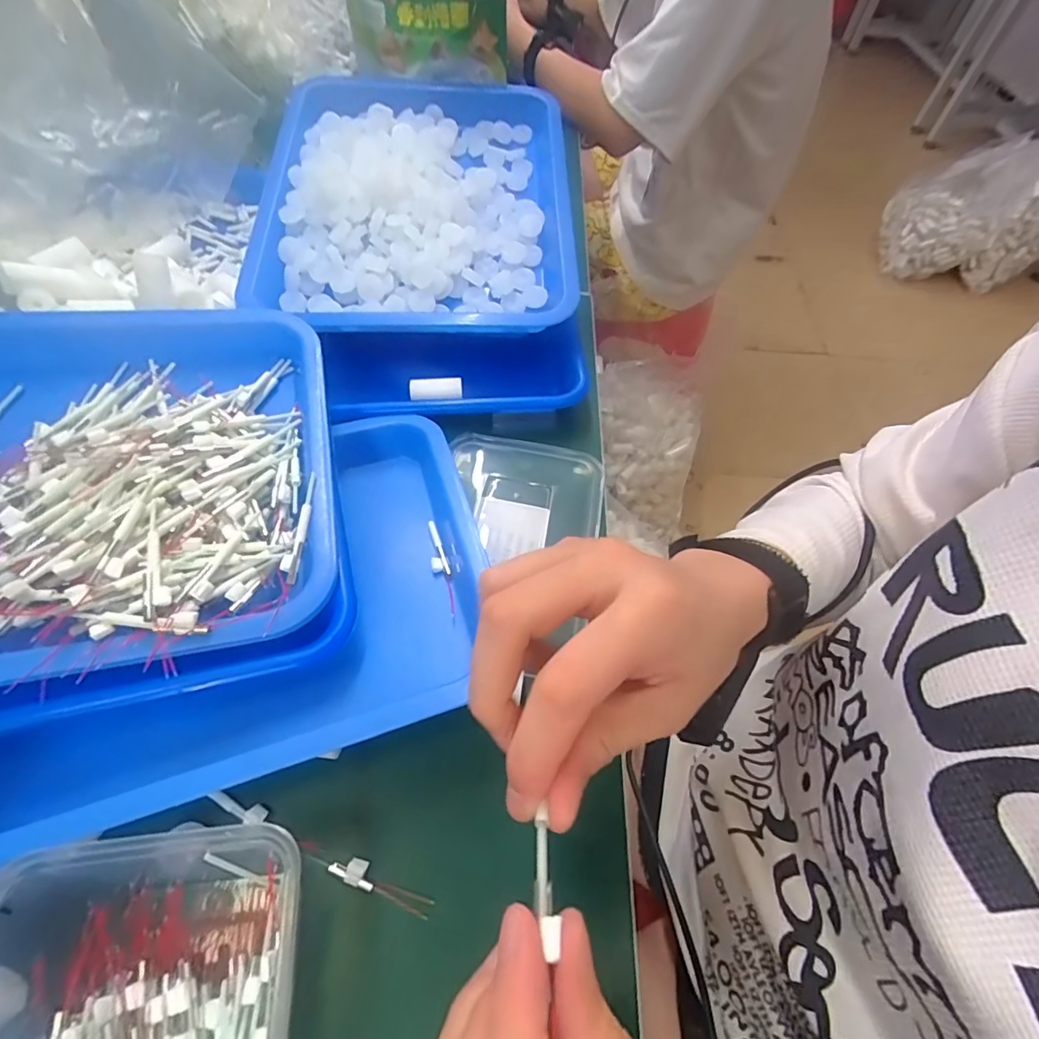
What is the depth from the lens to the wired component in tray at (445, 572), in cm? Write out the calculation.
Edges: (428, 523), (456, 615)
Physical span across the line of sight ≈ 5.9 cm
Apparent span = √((456 - 428)² + (615 - 523)²) = 96 px
Focal length ≈ 510 px
Depth = focal length · physical span / apparent span = 510 · 5.9 / 96 = 31.3 cm
